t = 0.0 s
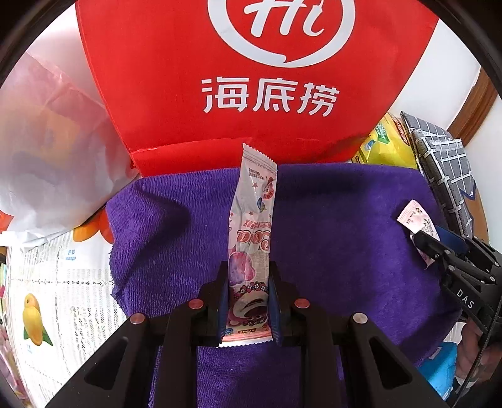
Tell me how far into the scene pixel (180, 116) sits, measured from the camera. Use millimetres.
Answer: It's roughly 112 mm from the lens.
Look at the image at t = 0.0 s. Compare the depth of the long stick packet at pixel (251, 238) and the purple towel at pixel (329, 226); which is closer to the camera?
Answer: It looks like the long stick packet is nearer.
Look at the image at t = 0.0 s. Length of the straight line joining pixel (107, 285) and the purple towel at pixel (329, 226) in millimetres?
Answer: Roughly 205 mm.
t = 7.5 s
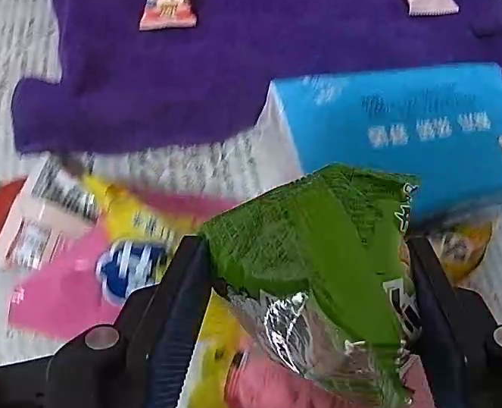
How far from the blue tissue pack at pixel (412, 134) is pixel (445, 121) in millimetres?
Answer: Looks like 24 mm.
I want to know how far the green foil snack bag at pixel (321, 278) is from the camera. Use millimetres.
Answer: The green foil snack bag at pixel (321, 278) sits about 99 mm away.
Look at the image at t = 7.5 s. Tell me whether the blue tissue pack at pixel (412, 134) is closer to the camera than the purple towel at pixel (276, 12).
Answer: Yes.
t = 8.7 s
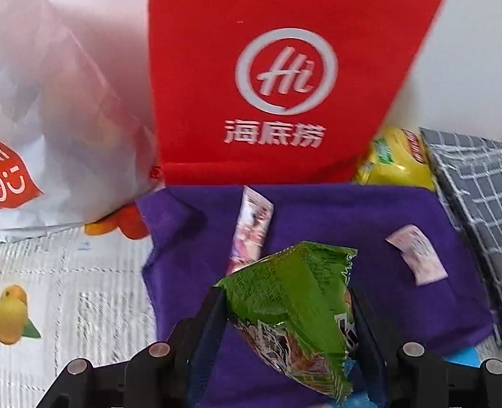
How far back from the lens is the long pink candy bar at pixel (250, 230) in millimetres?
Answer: Roughly 270 mm.
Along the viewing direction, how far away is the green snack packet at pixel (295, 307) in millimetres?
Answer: Close to 94 mm.
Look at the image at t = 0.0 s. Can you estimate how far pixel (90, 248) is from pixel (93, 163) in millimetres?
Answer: It's about 78 mm.
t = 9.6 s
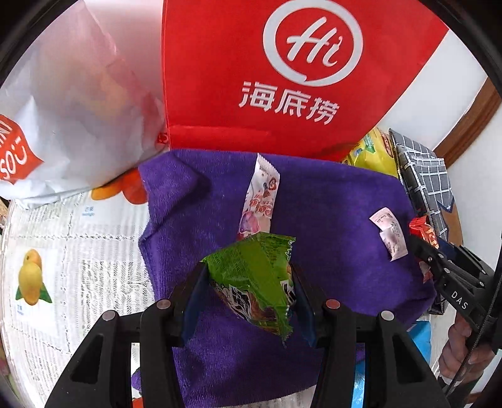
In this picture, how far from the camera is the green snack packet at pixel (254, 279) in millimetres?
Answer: About 95 mm.
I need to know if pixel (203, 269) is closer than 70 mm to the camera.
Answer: No.
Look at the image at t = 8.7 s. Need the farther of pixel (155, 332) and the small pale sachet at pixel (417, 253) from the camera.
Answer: That's the small pale sachet at pixel (417, 253).
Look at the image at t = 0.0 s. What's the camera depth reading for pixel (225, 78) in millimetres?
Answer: 93 mm, roughly.
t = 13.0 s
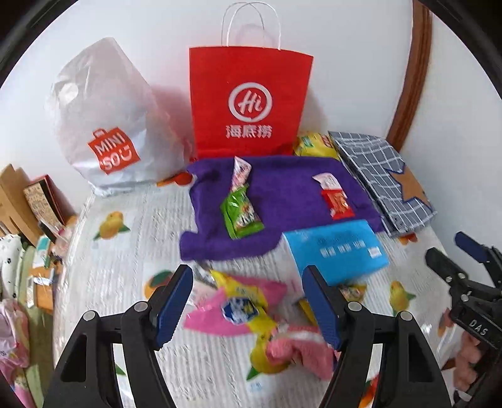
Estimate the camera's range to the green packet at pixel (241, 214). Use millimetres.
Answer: Depth: 289 mm.
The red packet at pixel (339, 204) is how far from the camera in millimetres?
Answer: About 346 mm.
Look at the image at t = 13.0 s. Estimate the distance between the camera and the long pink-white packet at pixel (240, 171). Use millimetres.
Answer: 372 mm, roughly.
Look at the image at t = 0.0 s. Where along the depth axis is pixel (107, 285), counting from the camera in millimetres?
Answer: Roughly 127 mm from the viewpoint.
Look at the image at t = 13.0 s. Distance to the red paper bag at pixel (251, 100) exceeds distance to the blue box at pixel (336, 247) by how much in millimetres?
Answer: Depth difference is 85 mm.
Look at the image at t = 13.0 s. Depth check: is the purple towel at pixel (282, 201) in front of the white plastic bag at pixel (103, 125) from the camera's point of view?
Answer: No.
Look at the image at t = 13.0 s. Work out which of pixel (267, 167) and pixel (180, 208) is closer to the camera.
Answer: Pixel (180, 208) is closest.
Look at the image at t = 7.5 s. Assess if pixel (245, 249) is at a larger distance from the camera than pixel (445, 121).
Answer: No.
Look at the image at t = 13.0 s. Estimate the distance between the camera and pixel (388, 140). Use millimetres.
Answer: It's roughly 556 mm from the lens.
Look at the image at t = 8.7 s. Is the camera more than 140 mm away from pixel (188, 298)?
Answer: Yes.
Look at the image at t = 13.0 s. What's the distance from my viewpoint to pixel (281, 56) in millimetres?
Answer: It's about 251 mm away.
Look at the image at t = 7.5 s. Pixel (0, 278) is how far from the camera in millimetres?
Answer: Roughly 223 mm.
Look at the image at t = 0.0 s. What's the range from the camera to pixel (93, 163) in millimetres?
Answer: 121 mm or so.
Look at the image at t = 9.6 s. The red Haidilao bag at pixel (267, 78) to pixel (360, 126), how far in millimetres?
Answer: Roughly 119 mm.
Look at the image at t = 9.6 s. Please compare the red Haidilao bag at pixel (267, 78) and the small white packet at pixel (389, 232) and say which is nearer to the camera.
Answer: The red Haidilao bag is closer.
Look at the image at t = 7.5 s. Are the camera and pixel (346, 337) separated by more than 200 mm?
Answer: No.
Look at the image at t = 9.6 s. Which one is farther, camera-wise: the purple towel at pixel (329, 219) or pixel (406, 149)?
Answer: Pixel (406, 149), I'd say.
